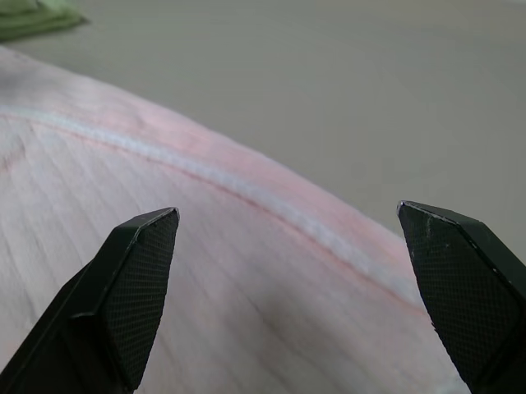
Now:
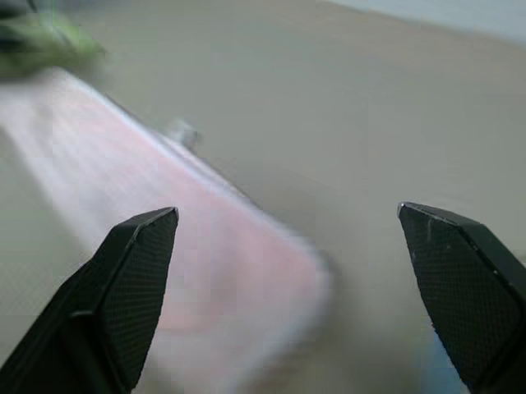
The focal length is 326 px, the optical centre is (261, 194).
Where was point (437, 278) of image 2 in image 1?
on the gripper
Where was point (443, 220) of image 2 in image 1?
on the gripper
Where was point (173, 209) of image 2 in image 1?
on the gripper
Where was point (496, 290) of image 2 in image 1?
on the gripper
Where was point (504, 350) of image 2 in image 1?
on the gripper
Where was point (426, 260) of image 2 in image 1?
on the gripper
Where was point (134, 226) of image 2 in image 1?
on the gripper
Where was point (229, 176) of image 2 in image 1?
[250, 135]
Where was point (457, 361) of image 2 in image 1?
on the gripper
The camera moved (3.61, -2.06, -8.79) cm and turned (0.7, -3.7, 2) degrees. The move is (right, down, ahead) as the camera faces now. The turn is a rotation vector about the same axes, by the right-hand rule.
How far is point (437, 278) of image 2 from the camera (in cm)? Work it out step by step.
In image 1: it moves with the camera, so can't triangulate
Estimated depth ≈ 8.2 cm
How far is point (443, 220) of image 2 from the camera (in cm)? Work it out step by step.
In image 1: it moves with the camera, so can't triangulate
Estimated depth ≈ 7.9 cm
